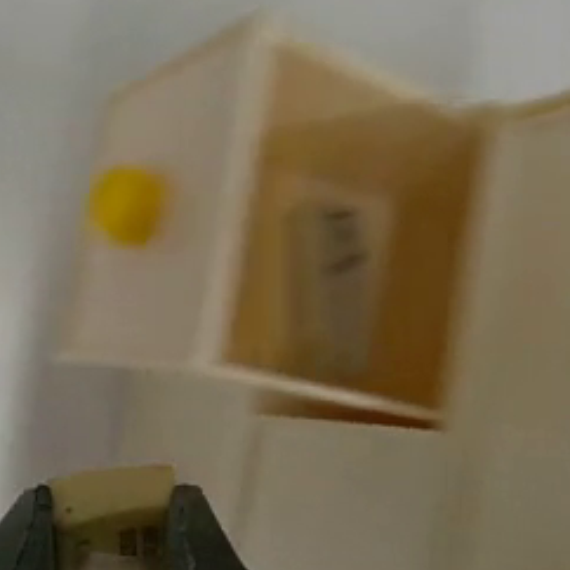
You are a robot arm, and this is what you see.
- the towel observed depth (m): not visible
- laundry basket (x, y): not in view
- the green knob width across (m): green knob not visible
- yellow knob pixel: (126,203)
